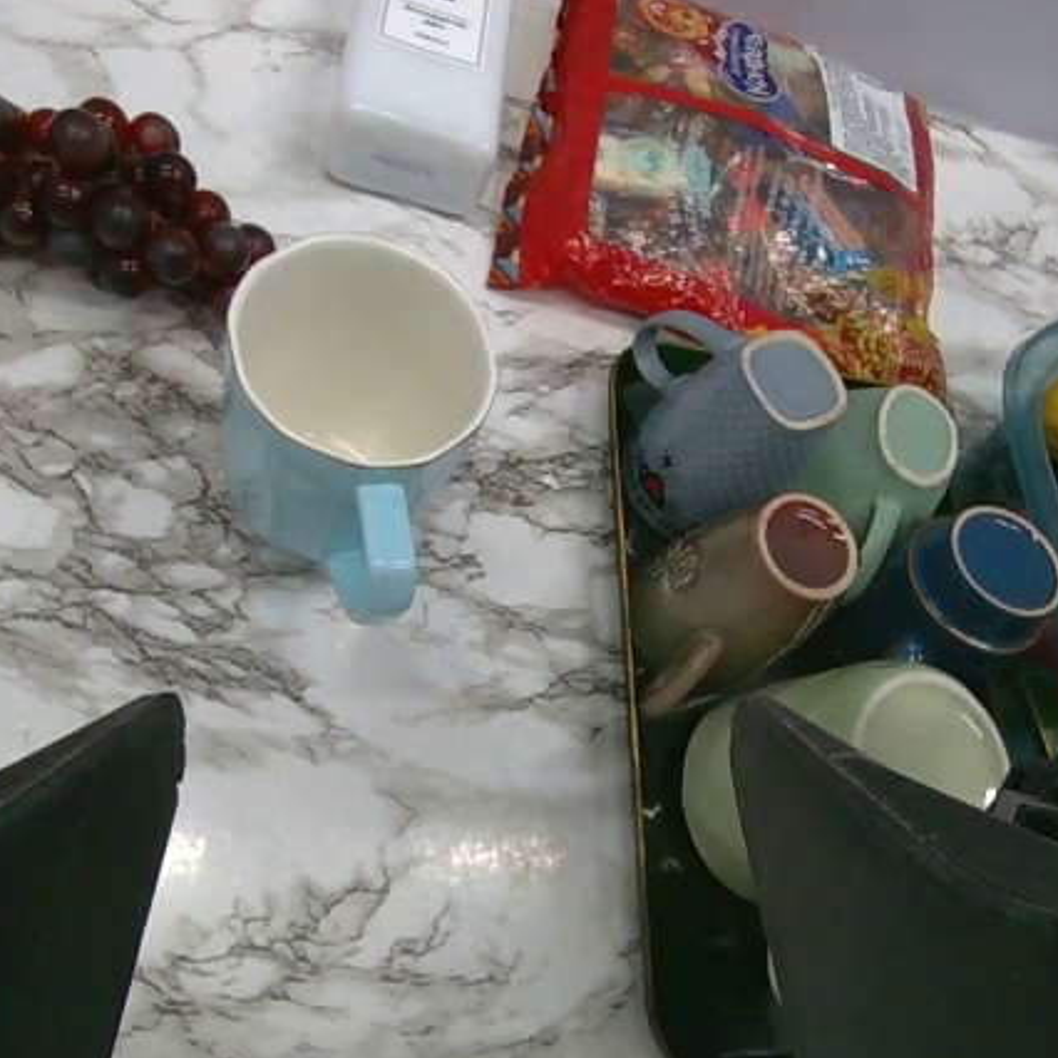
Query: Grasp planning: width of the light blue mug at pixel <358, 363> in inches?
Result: roughly 2.8 in
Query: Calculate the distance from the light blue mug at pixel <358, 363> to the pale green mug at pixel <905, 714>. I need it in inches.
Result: roughly 8.5 in
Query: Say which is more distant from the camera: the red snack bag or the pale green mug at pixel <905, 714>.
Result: the red snack bag
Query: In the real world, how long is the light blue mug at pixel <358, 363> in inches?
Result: roughly 4.4 in
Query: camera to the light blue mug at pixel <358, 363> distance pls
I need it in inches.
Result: roughly 12.8 in
